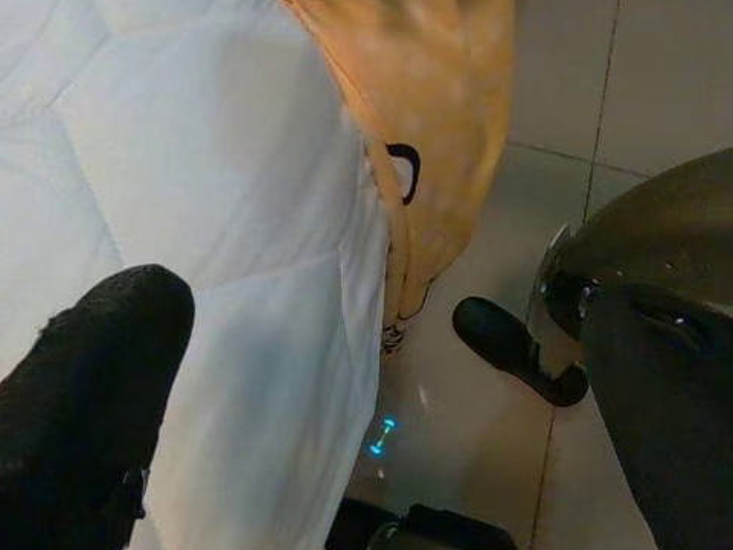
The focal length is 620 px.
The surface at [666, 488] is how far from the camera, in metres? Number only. 0.078
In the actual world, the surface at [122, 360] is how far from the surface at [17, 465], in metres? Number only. 0.019
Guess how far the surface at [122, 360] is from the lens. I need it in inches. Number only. 2.9
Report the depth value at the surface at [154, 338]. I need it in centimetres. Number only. 8.5
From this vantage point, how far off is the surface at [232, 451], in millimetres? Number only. 220
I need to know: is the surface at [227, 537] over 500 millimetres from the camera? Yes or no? no
